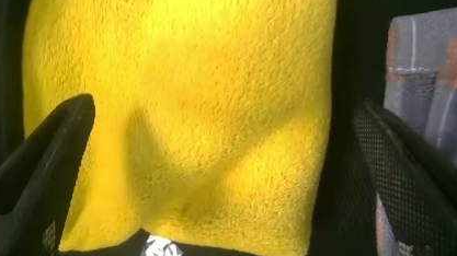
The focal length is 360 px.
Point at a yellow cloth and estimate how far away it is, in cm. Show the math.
Pixel: (180, 23)
Opposite edges: (23, 79), (330, 93)
Size in the image = √((330 - 23)² + (93 - 79)²) = 307 px
Actual size ≈ 12.9 cm
Distance from the camera = focal length · actual size / size in the image = 360 · 12.9 / 307 = 15.1 cm
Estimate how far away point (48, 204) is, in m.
0.087
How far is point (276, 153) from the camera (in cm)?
13.7
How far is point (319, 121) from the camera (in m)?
0.135
